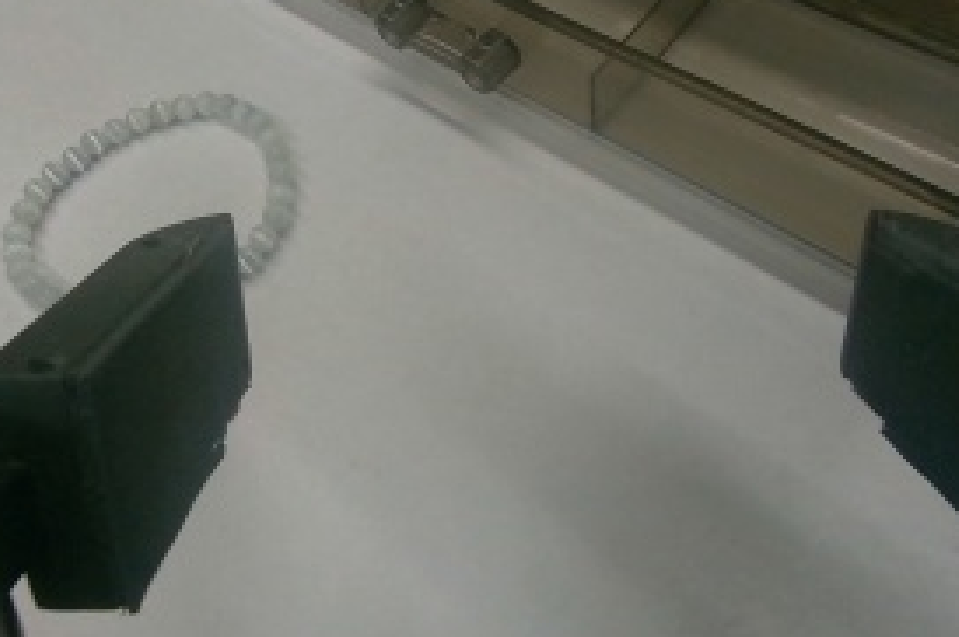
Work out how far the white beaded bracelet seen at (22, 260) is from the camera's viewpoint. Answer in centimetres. The camera sees the white beaded bracelet seen at (22, 260) at a depth of 16.6 centimeters.
